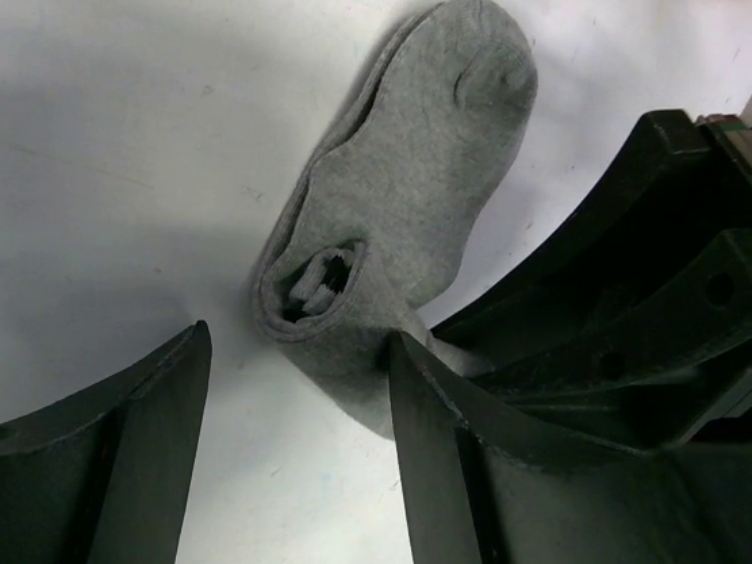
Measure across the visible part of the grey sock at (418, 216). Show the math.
True size ≈ 14.4 cm
Opposite edges: (330, 393), (515, 23)
Size in the image = sqrt((515 - 330)^2 + (393 - 23)^2) = 414 px
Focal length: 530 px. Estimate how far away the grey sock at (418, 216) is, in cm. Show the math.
Distance = focal length * true size / size in the image = 530 * 14.4 / 414 = 18.4 cm
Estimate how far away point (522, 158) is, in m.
0.239
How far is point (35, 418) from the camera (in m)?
0.083
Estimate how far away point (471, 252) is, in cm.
23.8
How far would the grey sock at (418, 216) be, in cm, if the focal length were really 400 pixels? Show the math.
Distance = focal length * true size / size in the image = 400 * 14.4 / 414 = 13.9 cm
